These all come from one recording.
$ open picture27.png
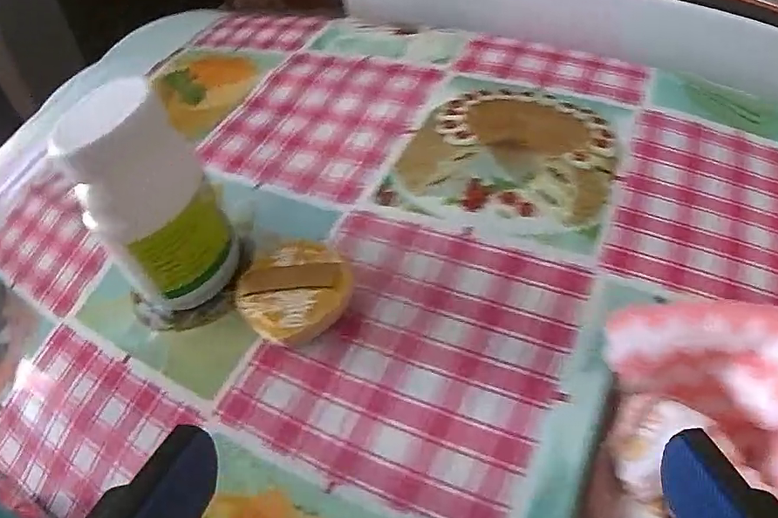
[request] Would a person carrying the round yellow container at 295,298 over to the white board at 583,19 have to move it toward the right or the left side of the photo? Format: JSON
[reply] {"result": "right"}
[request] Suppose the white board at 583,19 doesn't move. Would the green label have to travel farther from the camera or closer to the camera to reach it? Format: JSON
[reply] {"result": "farther"}
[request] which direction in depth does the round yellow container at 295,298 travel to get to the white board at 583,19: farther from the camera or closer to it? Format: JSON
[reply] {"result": "farther"}
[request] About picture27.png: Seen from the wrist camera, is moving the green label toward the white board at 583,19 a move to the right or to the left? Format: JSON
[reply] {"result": "right"}
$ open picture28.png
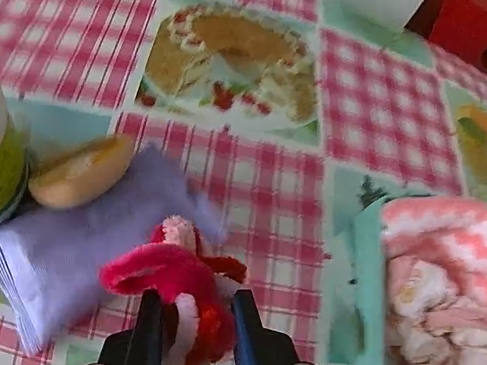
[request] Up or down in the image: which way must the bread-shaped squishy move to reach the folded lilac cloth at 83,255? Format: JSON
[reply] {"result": "down"}
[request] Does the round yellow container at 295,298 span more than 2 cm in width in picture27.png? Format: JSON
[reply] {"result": true}
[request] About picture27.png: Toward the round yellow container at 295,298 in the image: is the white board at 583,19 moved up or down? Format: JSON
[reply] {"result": "down"}
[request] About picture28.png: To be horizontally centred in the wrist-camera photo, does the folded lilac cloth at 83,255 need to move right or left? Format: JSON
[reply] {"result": "right"}
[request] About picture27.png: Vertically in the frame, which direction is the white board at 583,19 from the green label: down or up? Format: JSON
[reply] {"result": "up"}
